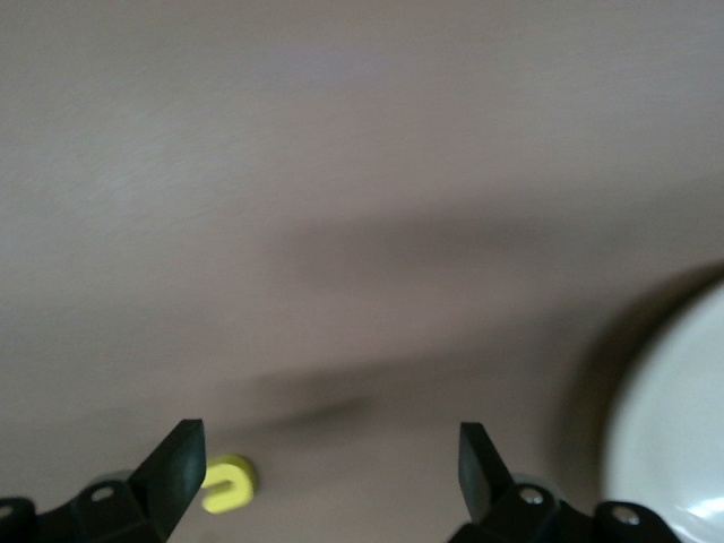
pixel (x=0, y=231) depth (cm) ... 18.6
pixel (x=308, y=389) depth (cm) ... 20.4
pixel (x=200, y=130) observed depth (cm) ... 18.3
viewer distance to pixel (x=516, y=327) (cm) ... 20.3
